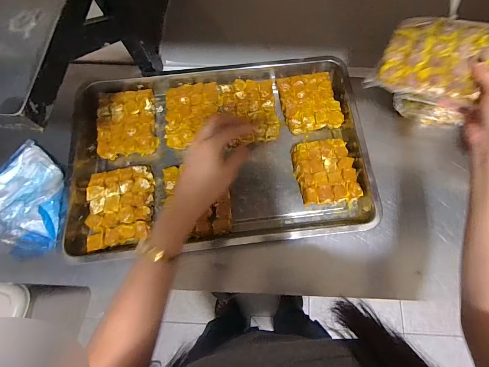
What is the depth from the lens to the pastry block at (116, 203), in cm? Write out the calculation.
Opposite edges: (121, 167), (121, 246)
Physical size across the view ≈ 15.3 cm
Size in the image = 246 - 167 = 79 px
Focal length ≈ 290 px
Distance = focal length * physical size / size in the image = 290 * 15.3 / 79 = 56.2 cm
